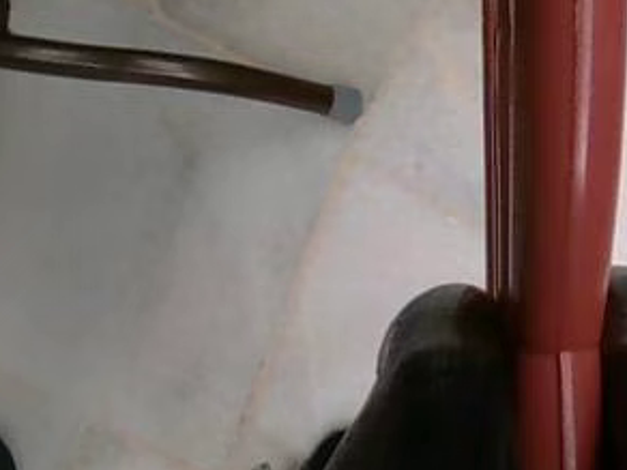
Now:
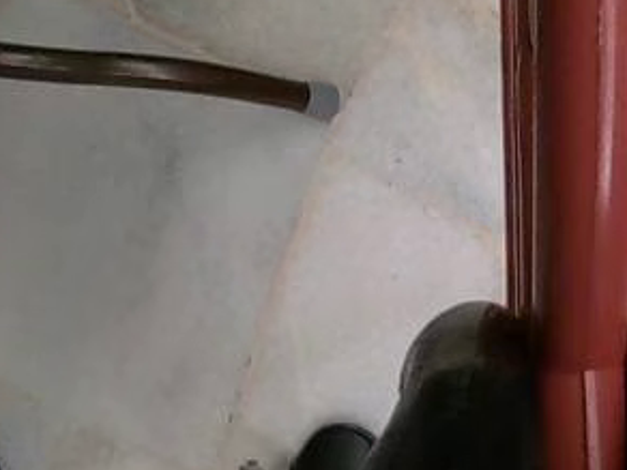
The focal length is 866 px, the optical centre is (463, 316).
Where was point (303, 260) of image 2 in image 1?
[320, 264]
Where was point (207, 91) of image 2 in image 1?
[232, 92]
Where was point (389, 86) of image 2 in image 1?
[412, 92]
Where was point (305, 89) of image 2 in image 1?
[329, 92]
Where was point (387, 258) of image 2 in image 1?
[405, 265]
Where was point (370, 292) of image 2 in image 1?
[386, 299]
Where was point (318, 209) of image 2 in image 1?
[337, 213]
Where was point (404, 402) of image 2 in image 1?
on the gripper
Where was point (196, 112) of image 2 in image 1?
[216, 111]
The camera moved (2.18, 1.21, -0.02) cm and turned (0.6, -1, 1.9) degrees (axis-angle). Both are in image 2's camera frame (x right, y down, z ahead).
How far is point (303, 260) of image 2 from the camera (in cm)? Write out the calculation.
In image 1: (320, 264)
Lens distortion: small
Corrected for the turn = (320, 264) rotated by (-0.6, 1, -1.9) degrees = (334, 278)
Disparity in x = 334 - 303 = 31 px
Pixels from centre = 334 - 463 = -129 px
Depth = (focal length · move right - pixels from centre · move ahead) / disparity = (866 · 2.18 - (-129) · (-0.02)) / 31 = (1887.88 - 2.58) / 31 = 1885.3 / 31 = 60.8 cm
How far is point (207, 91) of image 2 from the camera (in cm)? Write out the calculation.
In image 1: (232, 92)
Lens distortion: small
Corrected for the turn = (232, 92) rotated by (-0.6, 1, -1.9) degrees = (242, 110)
Disparity in x = 242 - 207 = 35 px
Pixels from centre = 242 - 463 = -221 px
Depth = (focal length · move right - pixels from centre · move ahead) / disparity = (866 · 2.18 - (-221) · (-0.02)) / 35 = (1887.88 - 4.42) / 35 = 1883.46 / 35 = 53.8 cm
